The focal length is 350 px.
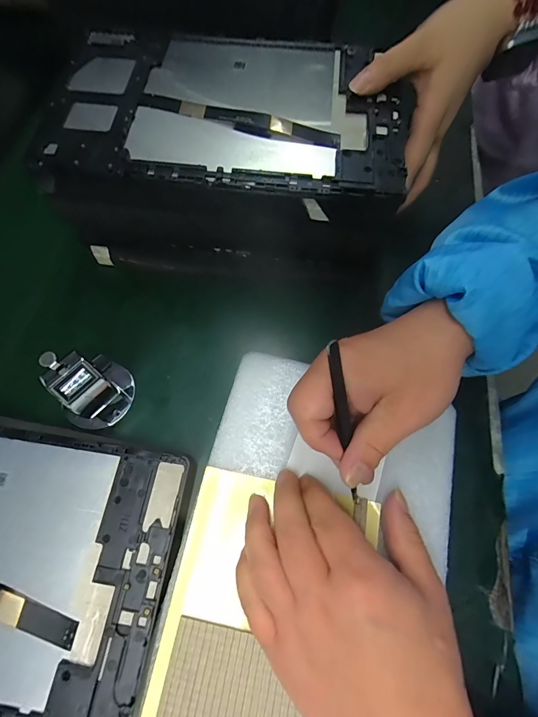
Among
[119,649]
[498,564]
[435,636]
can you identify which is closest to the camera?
[435,636]

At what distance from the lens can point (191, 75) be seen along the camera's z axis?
9.96 inches

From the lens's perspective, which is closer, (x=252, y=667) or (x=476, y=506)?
(x=252, y=667)

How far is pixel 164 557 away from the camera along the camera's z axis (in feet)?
0.685

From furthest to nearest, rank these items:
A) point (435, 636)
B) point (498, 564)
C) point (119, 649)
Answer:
point (498, 564), point (119, 649), point (435, 636)

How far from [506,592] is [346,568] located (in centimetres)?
13.2

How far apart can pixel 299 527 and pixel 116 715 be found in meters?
0.133

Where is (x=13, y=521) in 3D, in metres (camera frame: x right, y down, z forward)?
(-0.160, 0.102, 0.218)

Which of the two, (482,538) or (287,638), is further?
(482,538)

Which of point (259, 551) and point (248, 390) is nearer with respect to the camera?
point (259, 551)

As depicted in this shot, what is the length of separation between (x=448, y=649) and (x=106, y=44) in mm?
436

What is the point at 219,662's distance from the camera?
0.200 meters

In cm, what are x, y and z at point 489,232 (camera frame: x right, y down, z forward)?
(14.4, -8.2, 22.7)

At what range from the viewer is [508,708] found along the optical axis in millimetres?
212

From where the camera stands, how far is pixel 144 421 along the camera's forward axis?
0.872ft

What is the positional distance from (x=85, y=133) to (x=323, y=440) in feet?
0.814

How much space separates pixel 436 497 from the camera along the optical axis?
0.237 m

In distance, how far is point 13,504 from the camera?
0.222m

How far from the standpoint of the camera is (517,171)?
486mm

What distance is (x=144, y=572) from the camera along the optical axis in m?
0.206

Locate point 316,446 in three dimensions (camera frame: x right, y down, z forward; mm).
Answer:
(27, 52, 203)

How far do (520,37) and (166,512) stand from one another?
391 mm

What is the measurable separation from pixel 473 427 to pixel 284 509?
154 millimetres
